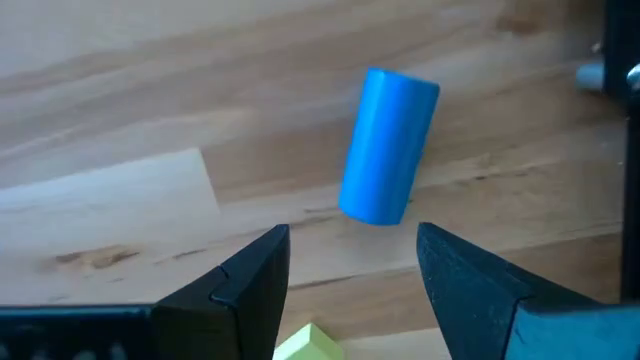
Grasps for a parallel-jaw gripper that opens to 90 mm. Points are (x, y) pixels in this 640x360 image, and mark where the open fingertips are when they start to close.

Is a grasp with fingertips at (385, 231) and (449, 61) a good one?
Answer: Yes

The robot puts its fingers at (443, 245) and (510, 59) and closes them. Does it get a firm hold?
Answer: No

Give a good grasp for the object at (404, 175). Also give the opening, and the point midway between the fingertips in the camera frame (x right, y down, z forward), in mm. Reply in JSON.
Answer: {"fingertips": [[327, 133], [439, 156]], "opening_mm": 53, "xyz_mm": [27, -17, 150]}

